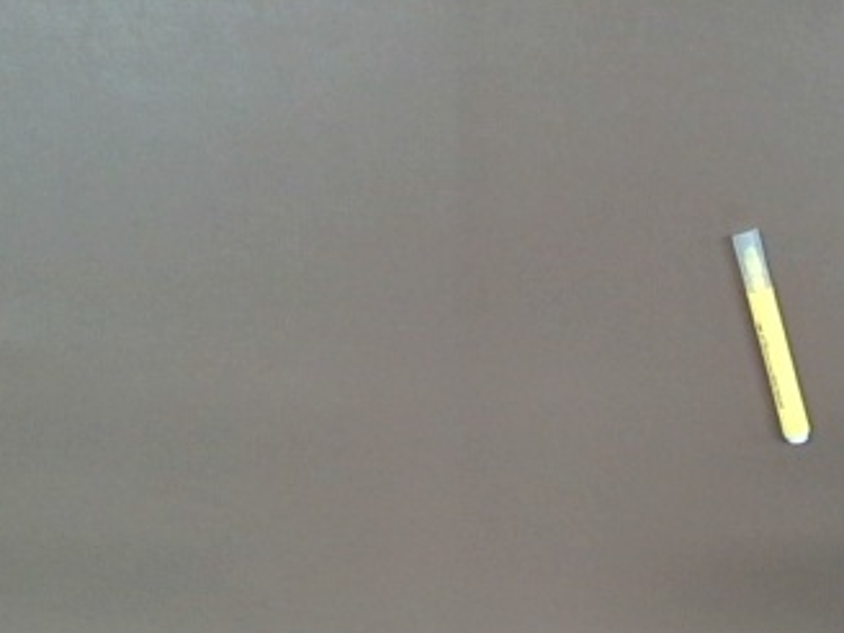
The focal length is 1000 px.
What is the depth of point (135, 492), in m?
0.62
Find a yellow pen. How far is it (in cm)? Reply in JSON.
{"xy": [750, 248], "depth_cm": 58.6}
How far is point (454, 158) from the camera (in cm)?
57.3
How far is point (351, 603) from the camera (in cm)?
64.0
